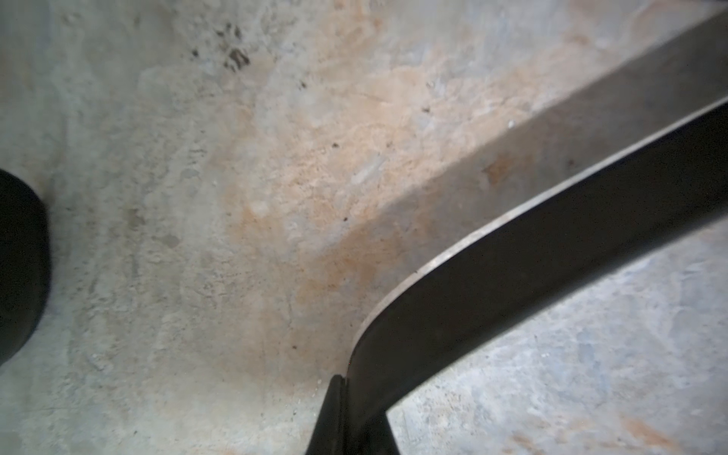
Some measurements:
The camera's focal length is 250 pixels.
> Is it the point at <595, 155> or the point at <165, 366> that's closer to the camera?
point at <595, 155>
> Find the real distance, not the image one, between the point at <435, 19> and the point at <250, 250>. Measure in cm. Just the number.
8.4
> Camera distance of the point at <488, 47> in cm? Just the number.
6.9
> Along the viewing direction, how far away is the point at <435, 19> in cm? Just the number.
6.8
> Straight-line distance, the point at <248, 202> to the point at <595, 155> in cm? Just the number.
10.4
